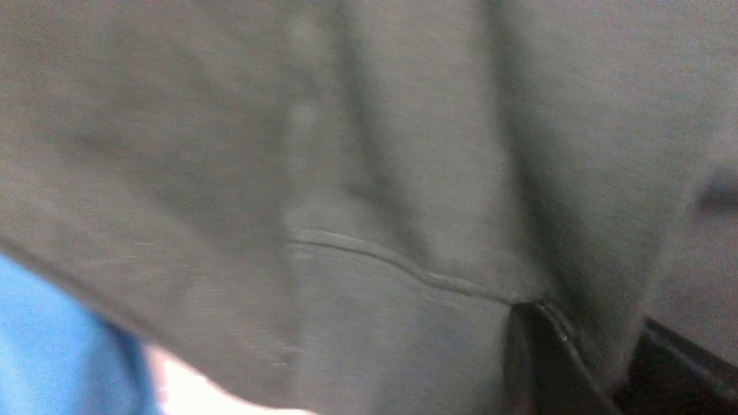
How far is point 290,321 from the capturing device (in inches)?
6.69

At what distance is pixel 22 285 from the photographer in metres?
0.169

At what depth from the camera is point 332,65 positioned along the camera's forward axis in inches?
5.96

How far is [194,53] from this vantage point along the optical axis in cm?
16.1

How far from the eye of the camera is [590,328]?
11.2 centimetres

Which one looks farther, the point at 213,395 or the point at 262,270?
the point at 213,395

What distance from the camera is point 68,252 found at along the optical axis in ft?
0.570

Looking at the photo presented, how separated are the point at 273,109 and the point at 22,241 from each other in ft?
0.315

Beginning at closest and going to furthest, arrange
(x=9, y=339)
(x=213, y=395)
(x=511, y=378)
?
(x=511, y=378) → (x=9, y=339) → (x=213, y=395)

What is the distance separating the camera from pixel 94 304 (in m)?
0.173

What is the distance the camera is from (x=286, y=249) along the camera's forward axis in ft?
0.551

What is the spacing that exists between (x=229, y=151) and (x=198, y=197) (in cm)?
2.0

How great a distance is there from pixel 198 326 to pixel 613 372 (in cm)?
12.8

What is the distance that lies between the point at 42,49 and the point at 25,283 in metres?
0.078

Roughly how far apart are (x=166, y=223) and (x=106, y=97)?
46 millimetres

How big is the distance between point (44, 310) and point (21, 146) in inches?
2.23

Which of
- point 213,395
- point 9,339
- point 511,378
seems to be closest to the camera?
point 511,378

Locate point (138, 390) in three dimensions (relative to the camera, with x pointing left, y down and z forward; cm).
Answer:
(8.6, 6.5, 19.3)

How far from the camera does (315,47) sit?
152 mm

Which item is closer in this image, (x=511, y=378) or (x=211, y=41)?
(x=511, y=378)

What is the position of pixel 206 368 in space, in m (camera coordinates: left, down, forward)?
(0.055, 0.052, 0.176)

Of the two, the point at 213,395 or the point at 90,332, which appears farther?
the point at 213,395

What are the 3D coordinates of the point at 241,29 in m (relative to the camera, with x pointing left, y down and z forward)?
(0.039, -0.055, 0.156)
